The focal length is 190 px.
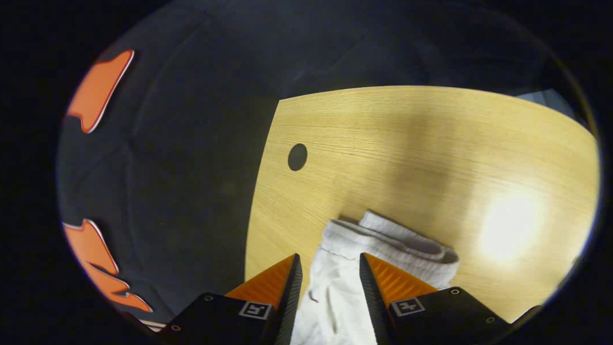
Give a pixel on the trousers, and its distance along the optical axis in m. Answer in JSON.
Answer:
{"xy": [331, 312], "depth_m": 0.200}

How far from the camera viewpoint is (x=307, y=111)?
14.74 inches

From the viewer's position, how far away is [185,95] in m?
0.33

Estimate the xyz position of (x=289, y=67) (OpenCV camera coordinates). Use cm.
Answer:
(-5.1, -30.7, 40.3)

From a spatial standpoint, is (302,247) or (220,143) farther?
(220,143)

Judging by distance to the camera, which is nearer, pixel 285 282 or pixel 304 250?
pixel 285 282

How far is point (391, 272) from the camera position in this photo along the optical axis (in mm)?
97

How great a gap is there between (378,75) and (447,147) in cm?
29.3

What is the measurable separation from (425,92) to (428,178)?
0.468 feet

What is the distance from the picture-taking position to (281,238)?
34.6 centimetres

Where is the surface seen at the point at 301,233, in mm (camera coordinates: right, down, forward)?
(-11, 123, 309)

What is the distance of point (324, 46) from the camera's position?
35.9cm

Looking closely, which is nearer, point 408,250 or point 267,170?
point 408,250

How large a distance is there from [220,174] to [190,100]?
0.778ft

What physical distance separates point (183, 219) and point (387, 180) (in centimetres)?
49.4

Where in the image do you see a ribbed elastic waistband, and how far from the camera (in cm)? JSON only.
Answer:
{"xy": [399, 243], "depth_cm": 17.8}

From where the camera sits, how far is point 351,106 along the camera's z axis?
291 mm

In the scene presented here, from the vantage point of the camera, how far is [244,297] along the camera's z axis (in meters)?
0.08

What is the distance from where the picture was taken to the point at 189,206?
16.15 inches
